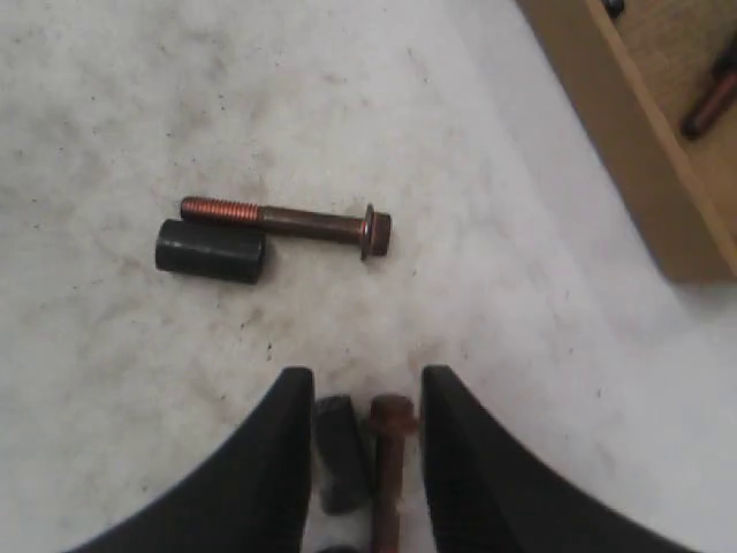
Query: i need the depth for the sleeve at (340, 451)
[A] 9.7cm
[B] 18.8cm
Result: [B] 18.8cm
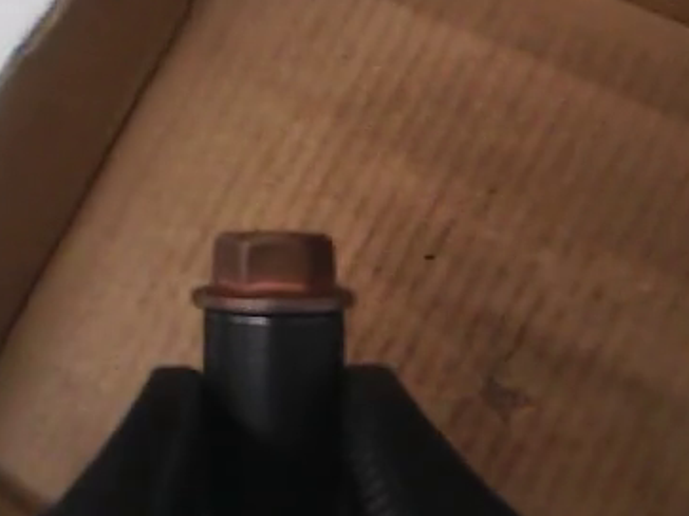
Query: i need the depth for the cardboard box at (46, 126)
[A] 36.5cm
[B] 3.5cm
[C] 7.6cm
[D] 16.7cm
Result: [D] 16.7cm
